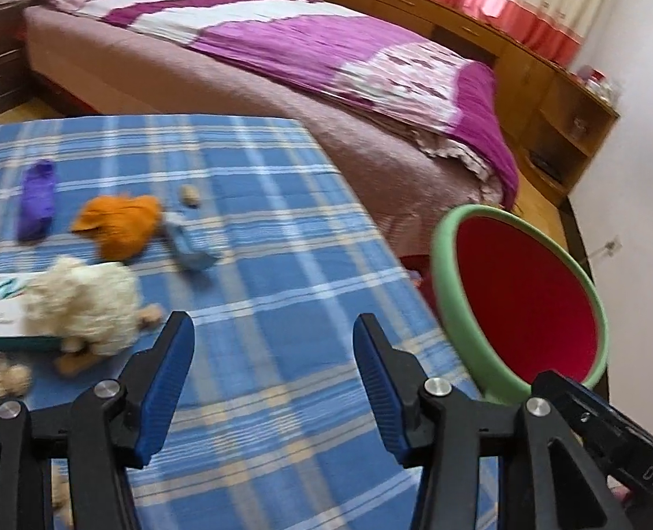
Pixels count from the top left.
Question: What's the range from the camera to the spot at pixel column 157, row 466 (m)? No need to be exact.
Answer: 0.15 meters.

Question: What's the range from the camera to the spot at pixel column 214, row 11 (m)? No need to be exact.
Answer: 1.00 meters.

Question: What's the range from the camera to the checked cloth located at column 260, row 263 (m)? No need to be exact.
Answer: 0.27 meters.

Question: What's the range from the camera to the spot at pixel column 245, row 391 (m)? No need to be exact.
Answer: 0.20 meters.

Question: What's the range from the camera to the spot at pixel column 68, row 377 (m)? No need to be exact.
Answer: 0.16 meters.

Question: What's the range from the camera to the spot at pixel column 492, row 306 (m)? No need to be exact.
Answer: 0.47 meters.

